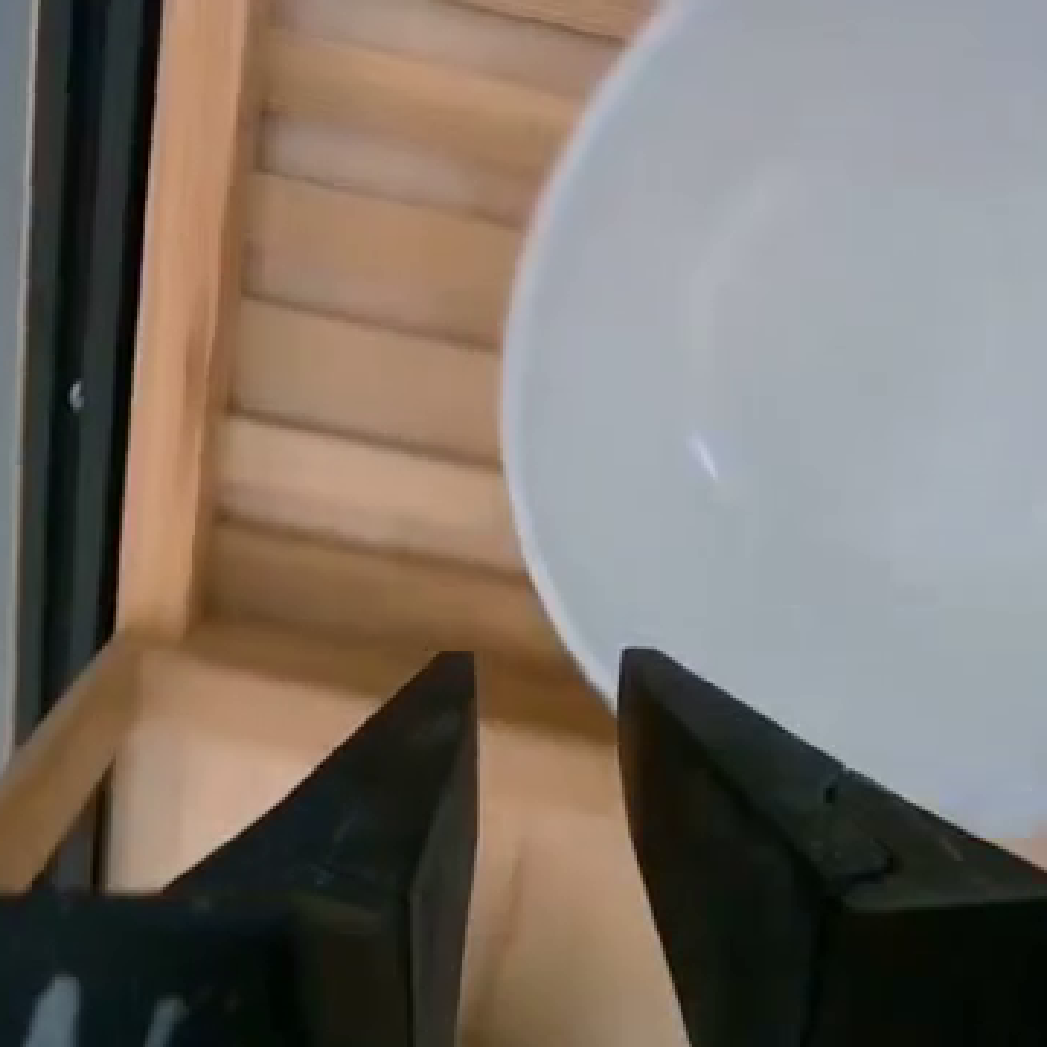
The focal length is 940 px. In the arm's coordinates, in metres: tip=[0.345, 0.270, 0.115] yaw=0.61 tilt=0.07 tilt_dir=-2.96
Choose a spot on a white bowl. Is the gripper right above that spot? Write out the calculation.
White bowl: at (999, 382)
Going straight down, the gripper lands at: (558, 461)
Gap right in the picture ~ 0.096 m
Gap up in the picture ~ 0.018 m
Picture right, in the arm's axes = (cos(yaw), sin(yaw)) = (cos(0.61), sin(0.61)) = (0.820, 0.573)
Picture up, in the arm's axes = (-sin(yaw), cos(yaw)) = (-0.573, 0.820)
Move = gap right * picture right + gap up * picture up = 0.096 * (0.820, 0.573) + 0.018 * (-0.573, 0.820) = (0.068, 0.070) m
New position = tip + move = (0.345, 0.270) + (0.068, 0.070) = (0.413, 0.340) m
Distance to move = sqrt(0.068**2 + 0.070**2) = 0.098 m
Lined up (within 0.02 m)? 0.098 >= 0.02, so no
